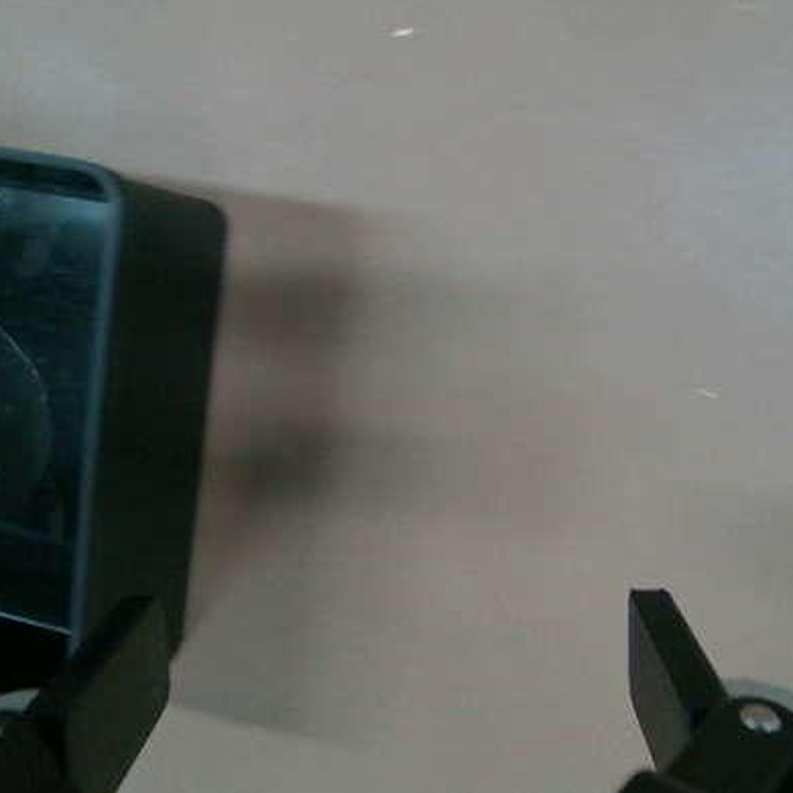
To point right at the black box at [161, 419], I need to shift 0.098 m to the left and 0.006 m up.
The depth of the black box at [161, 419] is 0.300 m.
